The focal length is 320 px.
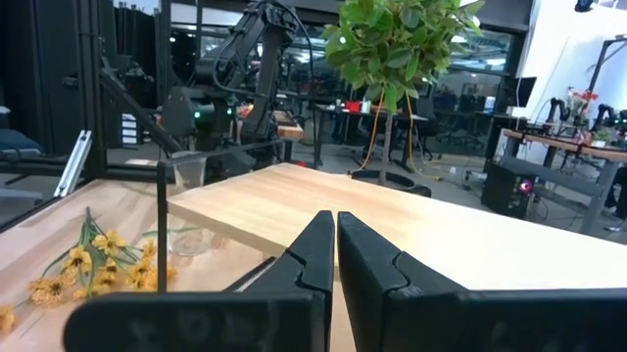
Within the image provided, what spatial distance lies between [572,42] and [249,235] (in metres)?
5.751

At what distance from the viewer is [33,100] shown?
293.6cm

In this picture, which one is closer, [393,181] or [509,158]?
[393,181]

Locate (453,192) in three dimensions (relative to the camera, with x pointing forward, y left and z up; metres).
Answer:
(3.836, -1.704, -0.232)

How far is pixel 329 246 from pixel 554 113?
419.3 cm

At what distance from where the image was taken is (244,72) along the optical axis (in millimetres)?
578

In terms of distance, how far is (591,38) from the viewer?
417.1cm

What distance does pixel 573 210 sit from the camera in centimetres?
321.9

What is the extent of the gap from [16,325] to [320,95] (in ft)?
14.471

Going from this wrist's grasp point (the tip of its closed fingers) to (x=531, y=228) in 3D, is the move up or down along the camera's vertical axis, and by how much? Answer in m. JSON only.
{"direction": "down", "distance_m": 0.035}

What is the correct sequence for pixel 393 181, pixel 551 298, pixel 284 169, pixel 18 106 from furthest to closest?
pixel 18 106
pixel 393 181
pixel 284 169
pixel 551 298

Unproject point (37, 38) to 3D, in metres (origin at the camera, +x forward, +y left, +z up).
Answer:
(2.859, 2.478, 1.216)

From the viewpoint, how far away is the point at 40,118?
9.718 ft

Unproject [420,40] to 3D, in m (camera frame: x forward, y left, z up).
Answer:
(0.460, -0.158, 0.192)

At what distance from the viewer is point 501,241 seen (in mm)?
268

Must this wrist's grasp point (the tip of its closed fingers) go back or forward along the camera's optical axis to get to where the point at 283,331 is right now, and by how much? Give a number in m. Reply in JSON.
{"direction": "back", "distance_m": 0.074}

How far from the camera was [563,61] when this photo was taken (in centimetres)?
439.9

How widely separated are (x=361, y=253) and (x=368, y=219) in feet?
0.704

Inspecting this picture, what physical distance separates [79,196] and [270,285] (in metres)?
0.691

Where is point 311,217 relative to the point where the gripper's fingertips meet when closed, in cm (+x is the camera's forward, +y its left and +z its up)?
(16.2, 1.1, -1.9)

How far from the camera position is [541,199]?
357.8 cm

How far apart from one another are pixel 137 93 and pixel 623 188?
4005 mm

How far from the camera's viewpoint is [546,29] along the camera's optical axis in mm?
4538

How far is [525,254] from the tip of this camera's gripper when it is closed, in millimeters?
216

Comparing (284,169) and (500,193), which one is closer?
(284,169)

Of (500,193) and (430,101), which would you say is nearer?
(500,193)

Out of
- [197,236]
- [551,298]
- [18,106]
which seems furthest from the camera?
[18,106]
